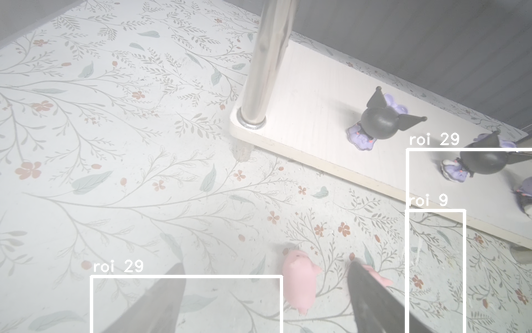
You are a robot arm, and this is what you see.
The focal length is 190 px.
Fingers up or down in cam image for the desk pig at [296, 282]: down
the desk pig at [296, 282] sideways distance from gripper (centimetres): right: 2.9
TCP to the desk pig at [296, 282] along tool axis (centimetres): 4.5
